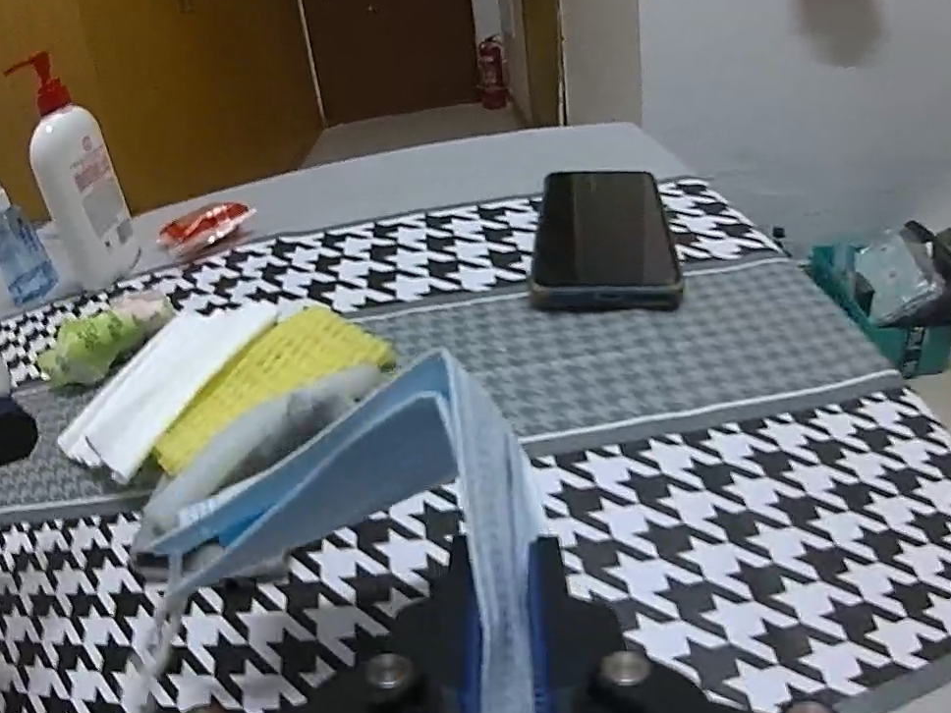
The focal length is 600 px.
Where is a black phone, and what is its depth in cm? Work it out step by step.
Pixel: (602, 236)
Endpoints: (536, 241), (672, 239)
Size in pixels = sqrt((672 - 536)^2 + (241 - 239)^2) = 136 px
Real size: about 7.6 cm
Depth = focal length * real size / size in pixels = 600 * 7.6 / 136 = 33.5 cm
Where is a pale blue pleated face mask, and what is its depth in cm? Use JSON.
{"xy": [428, 431], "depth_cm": 12.8}
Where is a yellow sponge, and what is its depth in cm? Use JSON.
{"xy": [313, 343], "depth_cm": 26.4}
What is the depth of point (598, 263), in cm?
30.3
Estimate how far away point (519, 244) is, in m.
0.35
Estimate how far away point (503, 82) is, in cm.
331.3
